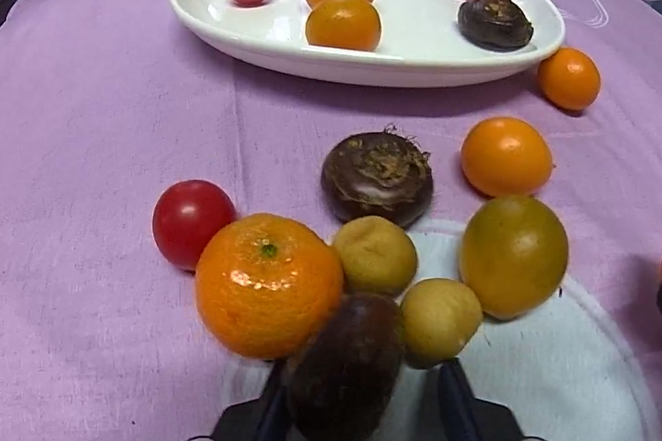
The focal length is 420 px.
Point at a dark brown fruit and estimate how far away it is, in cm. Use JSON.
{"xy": [345, 371], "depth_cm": 9.1}
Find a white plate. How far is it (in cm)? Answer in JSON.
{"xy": [210, 9], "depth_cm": 21.6}
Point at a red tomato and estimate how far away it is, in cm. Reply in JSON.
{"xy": [193, 222], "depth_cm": 12.1}
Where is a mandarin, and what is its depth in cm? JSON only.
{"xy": [269, 286], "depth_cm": 10.6}
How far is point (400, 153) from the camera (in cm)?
14.9
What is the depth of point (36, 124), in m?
0.166
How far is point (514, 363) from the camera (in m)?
0.134
